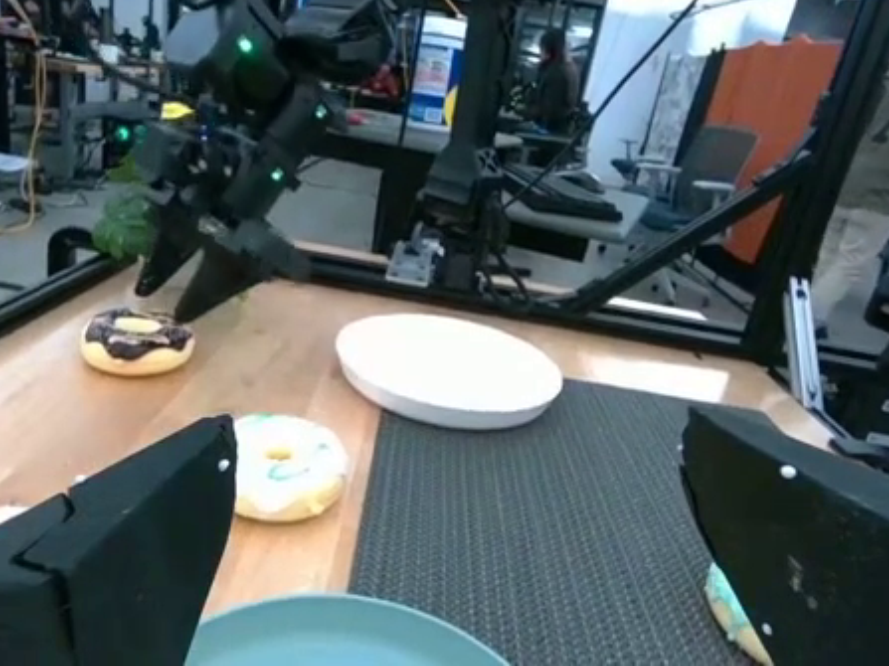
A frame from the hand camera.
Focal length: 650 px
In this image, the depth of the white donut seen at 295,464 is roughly 15 inches.
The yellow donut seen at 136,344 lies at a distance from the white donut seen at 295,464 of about 7 inches.
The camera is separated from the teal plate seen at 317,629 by 11 inches.
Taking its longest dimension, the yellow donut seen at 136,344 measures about 3 inches.
